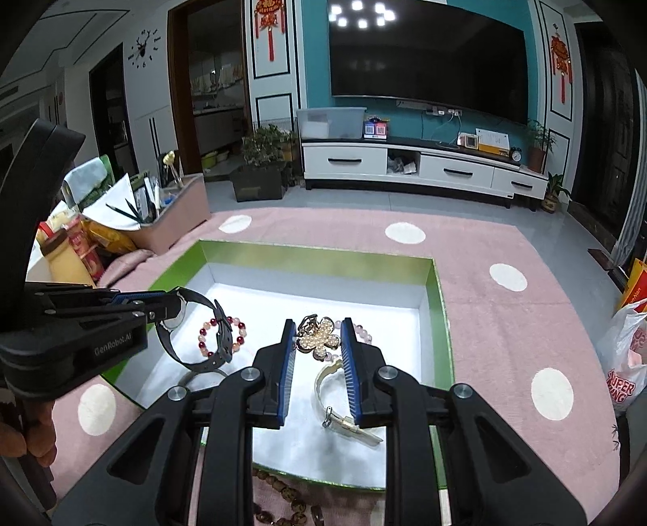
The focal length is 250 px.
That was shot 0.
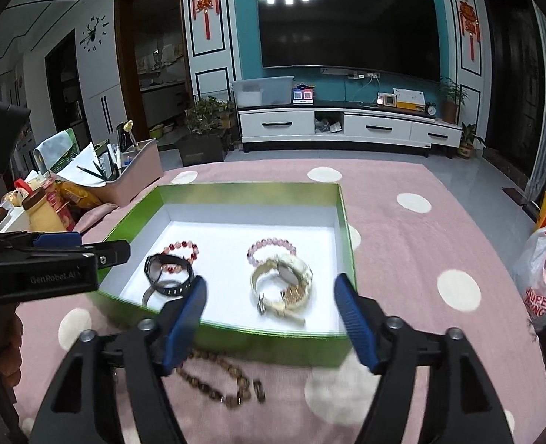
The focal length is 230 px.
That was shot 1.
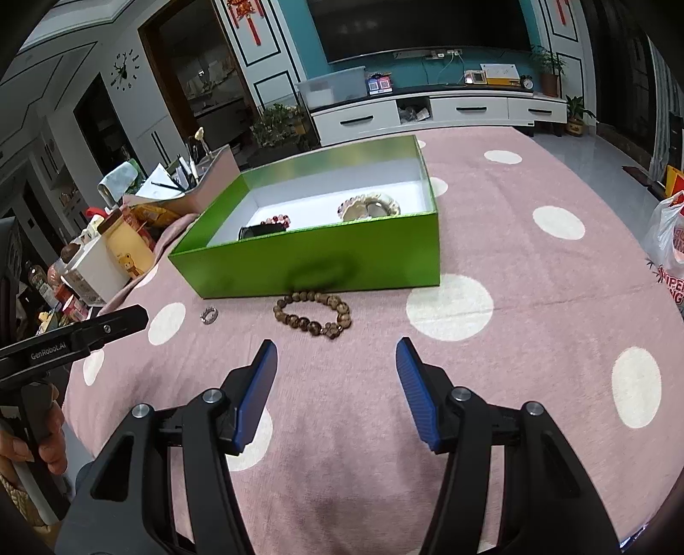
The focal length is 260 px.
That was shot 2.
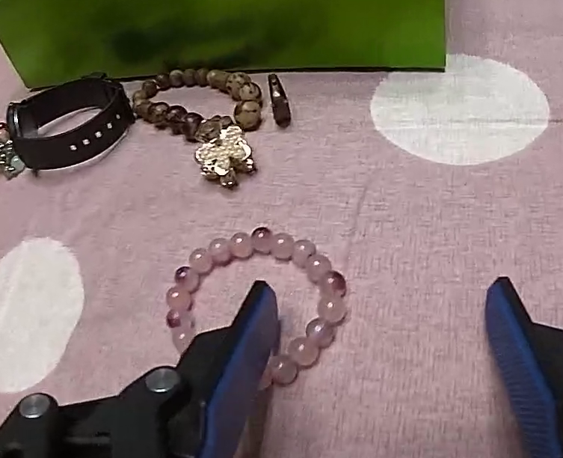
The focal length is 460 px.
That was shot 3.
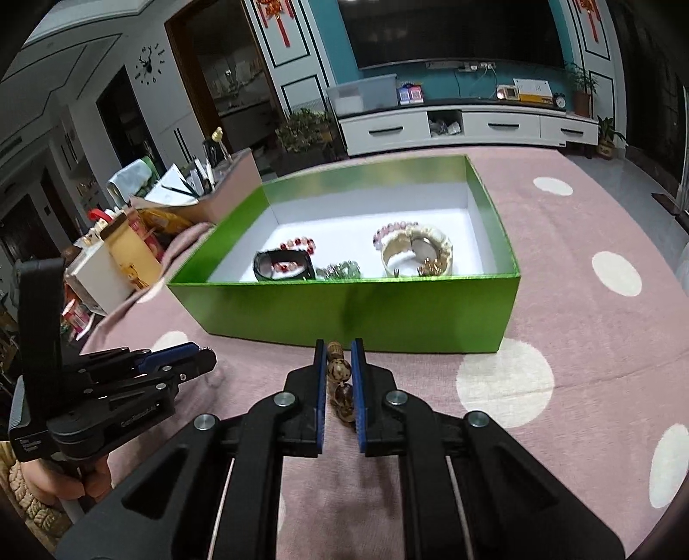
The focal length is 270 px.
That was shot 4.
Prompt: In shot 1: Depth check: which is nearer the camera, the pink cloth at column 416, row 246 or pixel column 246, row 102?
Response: the pink cloth at column 416, row 246

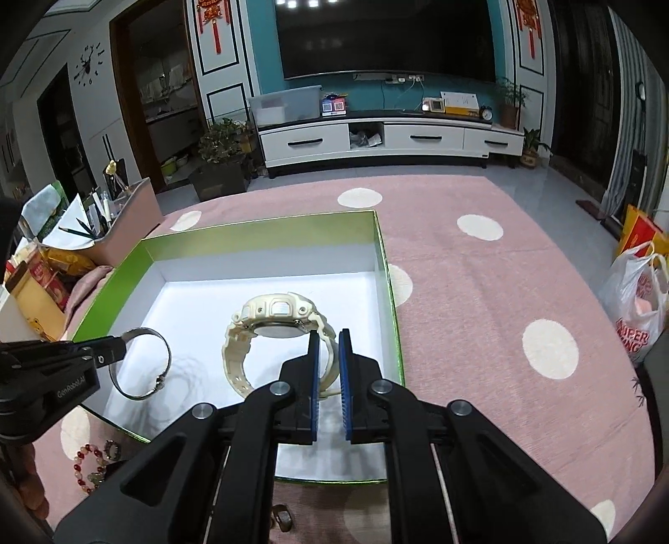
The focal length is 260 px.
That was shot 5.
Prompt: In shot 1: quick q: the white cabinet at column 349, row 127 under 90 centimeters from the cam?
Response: no

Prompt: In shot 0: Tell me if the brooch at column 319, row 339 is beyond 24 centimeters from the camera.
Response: no

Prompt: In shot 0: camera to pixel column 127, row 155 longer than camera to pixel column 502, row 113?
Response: yes

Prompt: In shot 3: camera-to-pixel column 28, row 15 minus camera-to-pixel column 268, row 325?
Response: Pixel column 28, row 15 is 10.1 centimeters farther back.

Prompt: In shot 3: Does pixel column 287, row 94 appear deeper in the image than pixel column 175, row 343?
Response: yes

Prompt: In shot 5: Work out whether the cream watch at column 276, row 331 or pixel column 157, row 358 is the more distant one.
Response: Pixel column 157, row 358 is the farther one.

